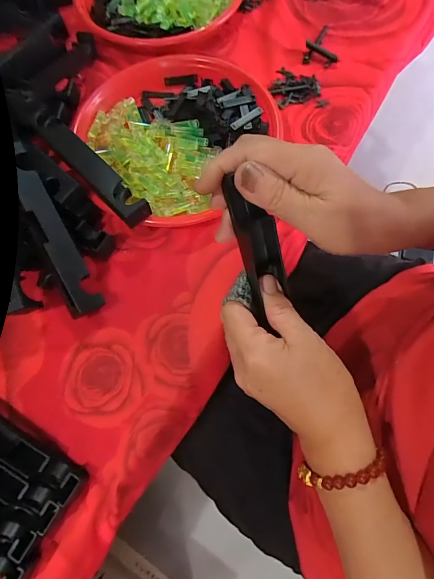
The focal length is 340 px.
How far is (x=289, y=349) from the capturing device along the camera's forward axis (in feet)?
0.764

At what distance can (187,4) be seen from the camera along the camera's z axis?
0.482 m

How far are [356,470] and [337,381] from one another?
58 millimetres

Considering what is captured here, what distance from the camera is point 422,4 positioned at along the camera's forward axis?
20.61 inches

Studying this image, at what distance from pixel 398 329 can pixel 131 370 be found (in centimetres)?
26.7

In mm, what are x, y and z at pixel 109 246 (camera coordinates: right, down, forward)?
(-127, -51, 404)

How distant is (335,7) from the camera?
1.689 ft

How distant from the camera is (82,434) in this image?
1.109 feet

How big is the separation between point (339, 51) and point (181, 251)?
1.241ft

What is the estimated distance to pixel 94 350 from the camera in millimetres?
364

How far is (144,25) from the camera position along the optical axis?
48.2cm

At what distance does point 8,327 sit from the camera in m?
0.383

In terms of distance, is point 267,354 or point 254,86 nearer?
point 267,354

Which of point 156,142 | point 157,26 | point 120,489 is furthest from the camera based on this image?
point 157,26

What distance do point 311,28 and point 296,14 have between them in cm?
3.4

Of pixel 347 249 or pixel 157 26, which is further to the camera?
pixel 157 26

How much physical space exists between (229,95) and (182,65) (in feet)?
0.255

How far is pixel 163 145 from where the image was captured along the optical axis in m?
0.429

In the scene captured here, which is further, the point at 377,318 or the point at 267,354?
the point at 377,318

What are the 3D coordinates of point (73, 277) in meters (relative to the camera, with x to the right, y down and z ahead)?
(-0.148, -0.012, 0.353)

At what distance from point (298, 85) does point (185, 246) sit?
0.912 ft

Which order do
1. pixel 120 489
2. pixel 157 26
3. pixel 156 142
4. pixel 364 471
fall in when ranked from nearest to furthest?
pixel 364 471
pixel 120 489
pixel 156 142
pixel 157 26

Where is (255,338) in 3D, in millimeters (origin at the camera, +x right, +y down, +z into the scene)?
(26, 34, 235)
